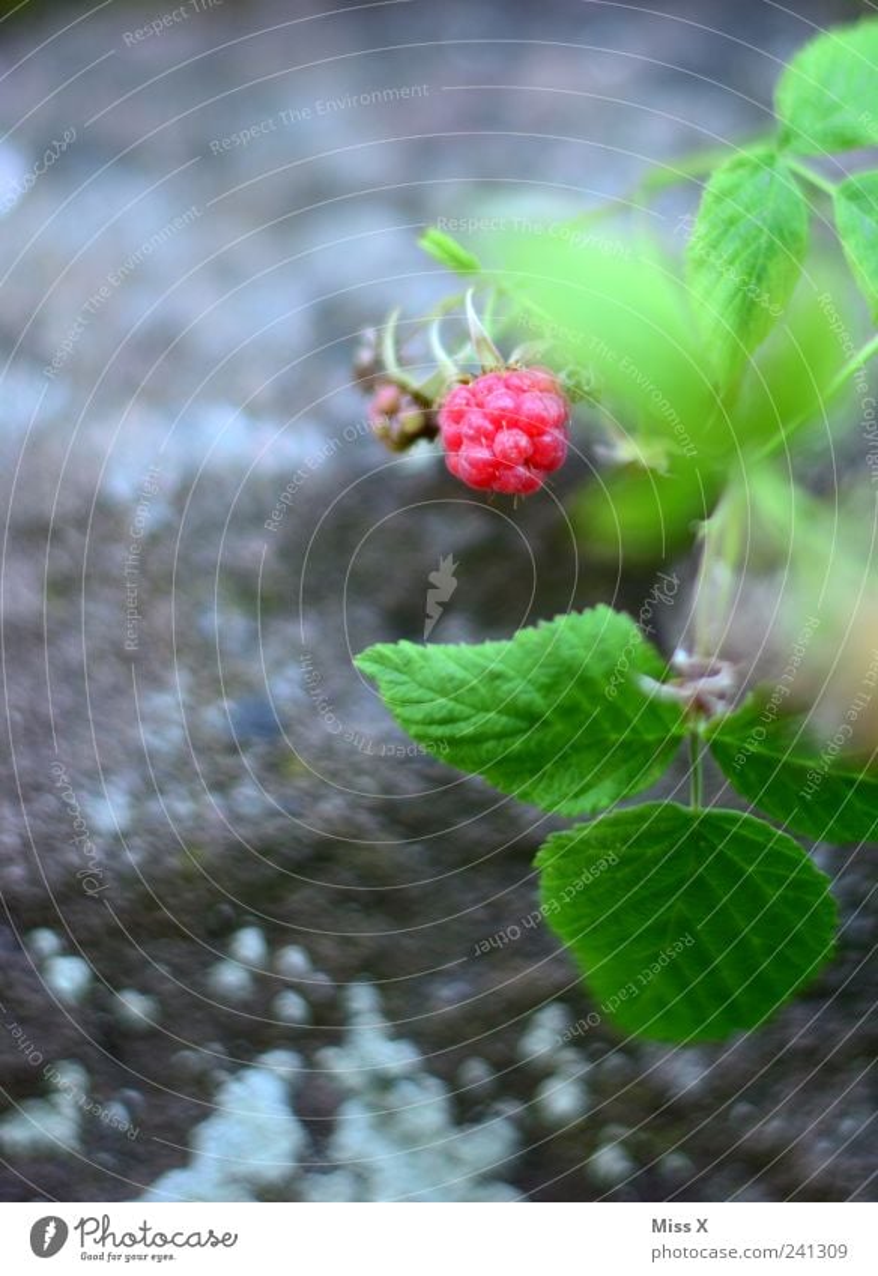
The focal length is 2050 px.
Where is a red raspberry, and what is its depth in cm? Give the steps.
Position in the image: (505, 430)
Edges: (447, 463), (564, 397)
Apparent size = √((564 − 447)² + (463 − 397)²) = 134 px
Physical size ≈ 1.6 cm
Distance from the camera = focal length × physical size ÷ apparent size = 2050 × 1.6 ÷ 134 = 24.5 cm
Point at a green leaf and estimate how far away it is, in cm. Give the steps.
Position in the image: (537, 710)
Edges: (357, 665), (681, 731)
Apparent size = √((681 − 357)² + (731 − 665)²) = 331 px
Physical size ≈ 3.8 cm
Distance from the camera = focal length × physical size ÷ apparent size = 2050 × 3.8 ÷ 331 = 23.5 cm
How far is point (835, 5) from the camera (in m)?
0.260
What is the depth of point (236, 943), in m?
0.257
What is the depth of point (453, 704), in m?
0.232
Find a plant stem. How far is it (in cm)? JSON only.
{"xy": [695, 771], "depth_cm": 24.4}
